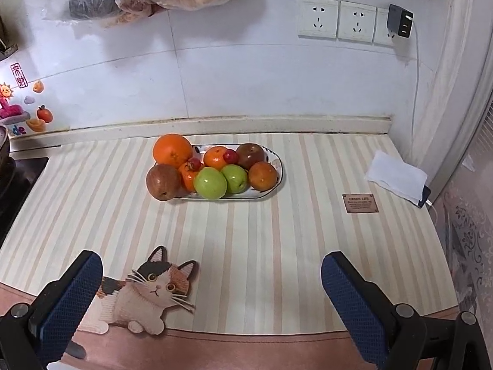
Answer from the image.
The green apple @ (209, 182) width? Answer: 2.4 inches
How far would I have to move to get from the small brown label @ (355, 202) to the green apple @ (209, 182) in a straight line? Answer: 11.8 inches
